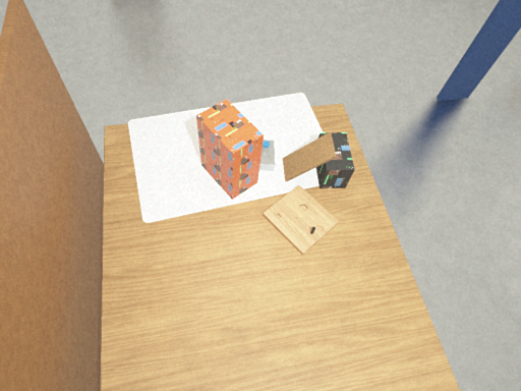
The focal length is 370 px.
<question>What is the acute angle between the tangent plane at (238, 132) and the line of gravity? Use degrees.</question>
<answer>90</answer>
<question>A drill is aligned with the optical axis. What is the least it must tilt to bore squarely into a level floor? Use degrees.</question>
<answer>31</answer>
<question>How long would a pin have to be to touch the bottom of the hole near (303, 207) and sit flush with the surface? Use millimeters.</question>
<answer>10</answer>
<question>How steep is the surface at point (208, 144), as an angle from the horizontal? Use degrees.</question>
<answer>90</answer>
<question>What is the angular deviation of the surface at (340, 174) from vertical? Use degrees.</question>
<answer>2</answer>
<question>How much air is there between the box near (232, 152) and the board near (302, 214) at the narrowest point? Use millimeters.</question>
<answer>86</answer>
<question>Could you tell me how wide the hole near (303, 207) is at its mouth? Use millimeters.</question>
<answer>23</answer>
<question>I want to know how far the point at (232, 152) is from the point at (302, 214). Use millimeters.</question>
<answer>283</answer>
